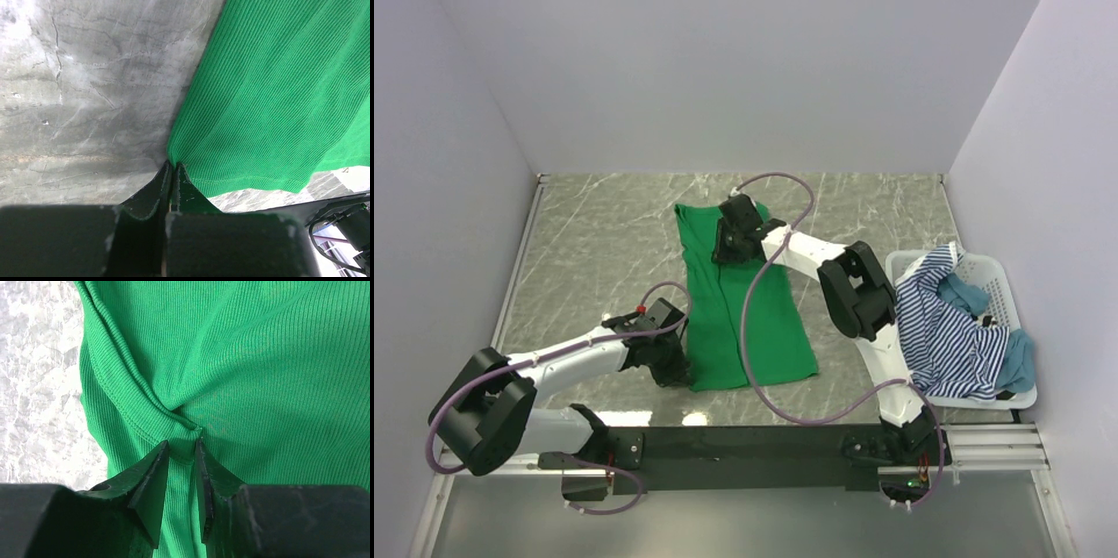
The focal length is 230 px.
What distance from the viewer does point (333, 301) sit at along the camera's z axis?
3.49 inches

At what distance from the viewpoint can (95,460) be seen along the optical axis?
0.214 metres

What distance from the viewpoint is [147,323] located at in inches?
5.90

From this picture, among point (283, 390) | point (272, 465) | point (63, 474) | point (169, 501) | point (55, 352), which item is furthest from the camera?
point (63, 474)

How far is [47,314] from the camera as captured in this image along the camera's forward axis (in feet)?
0.631

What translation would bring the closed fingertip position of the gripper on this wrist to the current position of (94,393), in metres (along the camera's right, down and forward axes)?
(-0.060, -0.035, 0.007)

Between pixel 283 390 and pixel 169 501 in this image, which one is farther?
pixel 169 501

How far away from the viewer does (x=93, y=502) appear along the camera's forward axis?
4.3 centimetres

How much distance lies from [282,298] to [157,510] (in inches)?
4.70

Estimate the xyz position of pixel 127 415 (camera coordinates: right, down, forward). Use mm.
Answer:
(-42, -2, 153)

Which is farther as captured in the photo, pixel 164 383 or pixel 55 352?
pixel 55 352

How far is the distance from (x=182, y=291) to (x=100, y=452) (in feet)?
0.498

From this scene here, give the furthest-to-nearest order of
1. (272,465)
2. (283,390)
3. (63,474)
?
1. (63,474)
2. (272,465)
3. (283,390)

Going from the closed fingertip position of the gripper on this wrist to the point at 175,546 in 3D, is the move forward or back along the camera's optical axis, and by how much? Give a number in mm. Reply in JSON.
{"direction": "forward", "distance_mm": 19}

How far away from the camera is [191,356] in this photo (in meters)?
0.135

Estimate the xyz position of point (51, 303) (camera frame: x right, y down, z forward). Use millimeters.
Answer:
(-115, -95, 187)

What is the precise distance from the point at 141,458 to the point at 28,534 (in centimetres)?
13.7

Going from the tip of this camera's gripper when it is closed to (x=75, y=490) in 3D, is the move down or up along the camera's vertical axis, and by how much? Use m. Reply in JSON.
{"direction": "down", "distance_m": 0.059}

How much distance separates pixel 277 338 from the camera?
0.323 ft

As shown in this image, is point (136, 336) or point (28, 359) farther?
point (28, 359)

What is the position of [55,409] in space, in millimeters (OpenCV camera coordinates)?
(-132, -8, 221)

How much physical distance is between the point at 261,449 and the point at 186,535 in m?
0.090

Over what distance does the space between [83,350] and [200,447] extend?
108 millimetres

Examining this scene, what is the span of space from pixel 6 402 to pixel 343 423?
321mm

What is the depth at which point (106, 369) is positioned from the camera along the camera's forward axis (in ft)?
0.484

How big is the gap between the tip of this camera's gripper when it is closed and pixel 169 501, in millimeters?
43

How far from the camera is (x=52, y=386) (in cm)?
21.4
